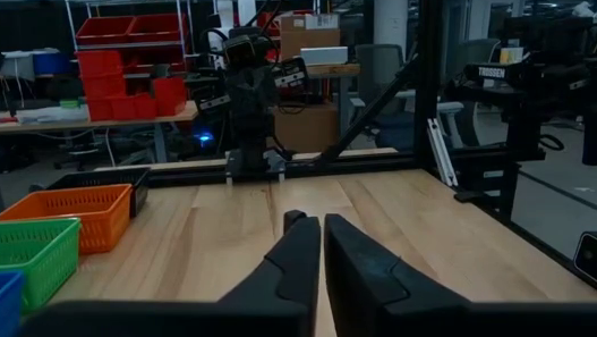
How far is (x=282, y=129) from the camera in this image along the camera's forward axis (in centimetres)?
266.9

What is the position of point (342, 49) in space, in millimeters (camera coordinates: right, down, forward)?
(293, -790, 2443)

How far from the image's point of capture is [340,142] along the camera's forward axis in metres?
0.820

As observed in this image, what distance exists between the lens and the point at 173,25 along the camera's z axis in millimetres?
3874

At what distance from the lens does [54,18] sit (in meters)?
4.217

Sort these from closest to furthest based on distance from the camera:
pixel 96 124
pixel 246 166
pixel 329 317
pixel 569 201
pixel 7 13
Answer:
1. pixel 329 317
2. pixel 246 166
3. pixel 96 124
4. pixel 569 201
5. pixel 7 13

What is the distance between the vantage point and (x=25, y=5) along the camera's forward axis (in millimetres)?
4157

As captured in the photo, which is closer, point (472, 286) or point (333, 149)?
point (472, 286)

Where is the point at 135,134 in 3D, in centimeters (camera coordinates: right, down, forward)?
(-157.7, -32.8, 351.6)

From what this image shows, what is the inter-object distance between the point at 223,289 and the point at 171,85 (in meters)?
2.151

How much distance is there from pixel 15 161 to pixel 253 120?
4.013 m

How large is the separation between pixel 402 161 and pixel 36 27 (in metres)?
5.004

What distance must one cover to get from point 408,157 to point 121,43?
3.779 meters

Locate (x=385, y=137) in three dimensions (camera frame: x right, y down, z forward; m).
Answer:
(0.600, -0.210, 2.539)

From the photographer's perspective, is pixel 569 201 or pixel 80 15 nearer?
pixel 569 201

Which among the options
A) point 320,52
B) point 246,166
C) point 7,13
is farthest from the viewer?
point 7,13

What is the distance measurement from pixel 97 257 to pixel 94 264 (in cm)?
2.2

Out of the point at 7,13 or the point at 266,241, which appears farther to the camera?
the point at 7,13

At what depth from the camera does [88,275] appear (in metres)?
0.467

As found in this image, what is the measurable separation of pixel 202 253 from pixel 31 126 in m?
2.307

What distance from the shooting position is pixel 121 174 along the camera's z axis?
744 millimetres

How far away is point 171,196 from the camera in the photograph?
2.359ft

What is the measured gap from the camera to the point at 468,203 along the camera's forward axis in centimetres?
63.4
